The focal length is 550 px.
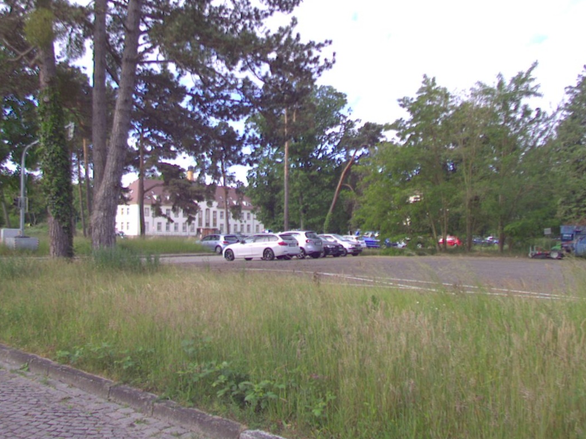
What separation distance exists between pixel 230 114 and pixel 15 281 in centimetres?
1178

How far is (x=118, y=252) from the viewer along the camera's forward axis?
1411cm

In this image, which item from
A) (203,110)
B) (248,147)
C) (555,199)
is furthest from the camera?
(555,199)

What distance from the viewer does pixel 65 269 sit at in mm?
13982

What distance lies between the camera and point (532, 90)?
102 feet

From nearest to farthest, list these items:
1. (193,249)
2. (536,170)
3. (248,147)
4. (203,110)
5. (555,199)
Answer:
(248,147) < (203,110) < (536,170) < (555,199) < (193,249)

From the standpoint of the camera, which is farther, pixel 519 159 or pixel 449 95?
pixel 449 95

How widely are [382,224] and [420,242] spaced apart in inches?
118

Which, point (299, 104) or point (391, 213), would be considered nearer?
point (299, 104)

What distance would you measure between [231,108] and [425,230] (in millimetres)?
18098

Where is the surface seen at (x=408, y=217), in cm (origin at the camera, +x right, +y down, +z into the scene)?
(756, -13, 3690)

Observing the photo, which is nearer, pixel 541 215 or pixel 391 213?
pixel 541 215

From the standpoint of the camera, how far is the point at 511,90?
101 feet

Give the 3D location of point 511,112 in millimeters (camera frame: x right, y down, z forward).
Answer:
(11624, -5558, 30200)

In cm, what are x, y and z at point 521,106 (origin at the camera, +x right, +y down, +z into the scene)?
(1297, -627, 3225)

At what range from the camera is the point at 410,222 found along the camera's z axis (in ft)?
111

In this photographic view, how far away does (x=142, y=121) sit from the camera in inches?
877

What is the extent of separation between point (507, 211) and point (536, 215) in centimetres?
170

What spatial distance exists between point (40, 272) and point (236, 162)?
9.44 meters

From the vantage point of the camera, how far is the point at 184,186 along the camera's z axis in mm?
44284

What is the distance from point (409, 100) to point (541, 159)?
26.1 ft

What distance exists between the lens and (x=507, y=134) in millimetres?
30012

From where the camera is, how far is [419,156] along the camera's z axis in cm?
3206
